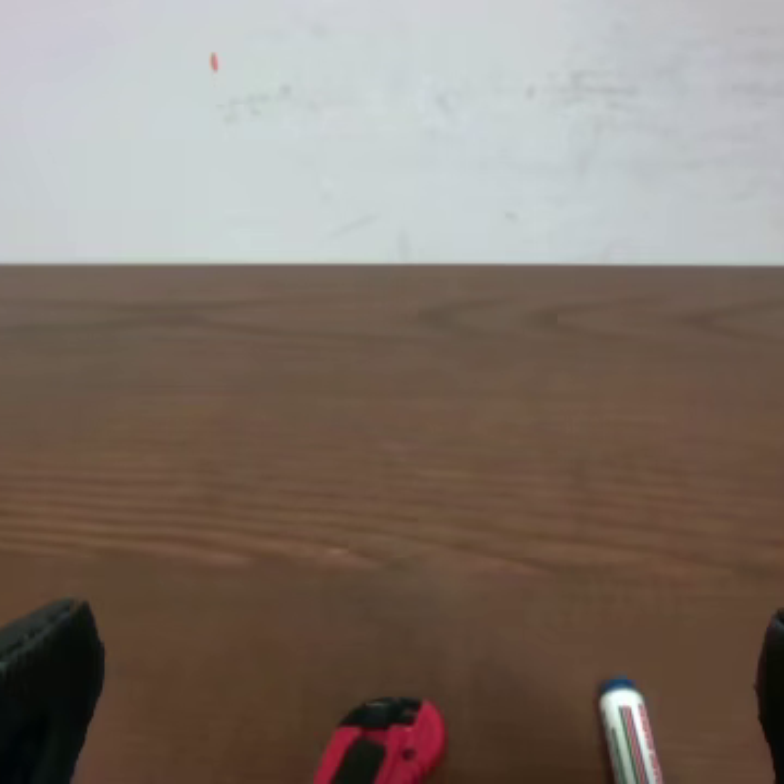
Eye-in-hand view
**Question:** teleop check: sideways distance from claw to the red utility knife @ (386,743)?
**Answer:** 1.2 centimetres to the left, more or less.

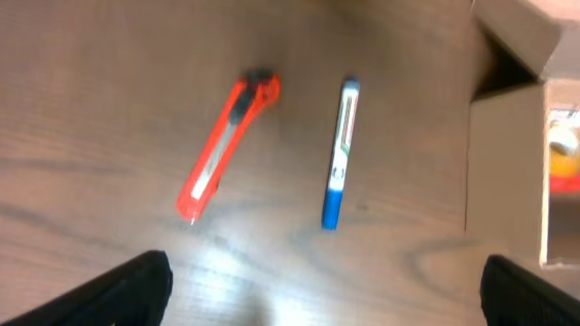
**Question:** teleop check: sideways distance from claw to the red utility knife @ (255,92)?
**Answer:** 6.1 centimetres to the left, more or less.

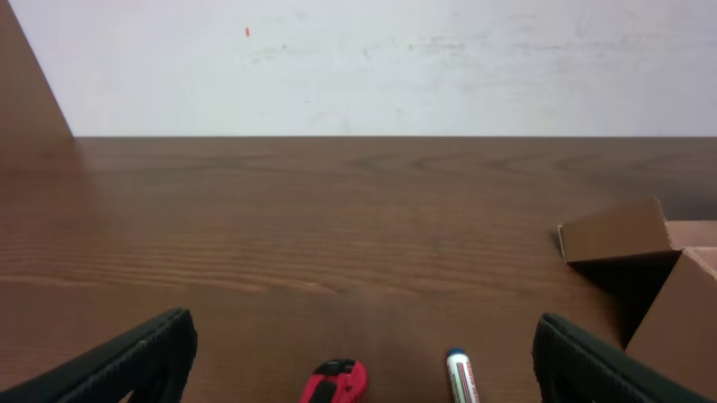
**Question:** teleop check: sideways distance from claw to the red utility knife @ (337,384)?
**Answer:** 1.5 centimetres to the left, more or less.

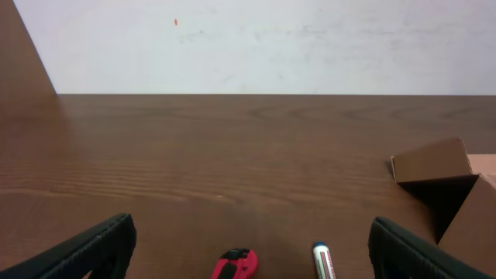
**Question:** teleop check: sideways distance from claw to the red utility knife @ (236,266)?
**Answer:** 1.2 centimetres to the left, more or less.

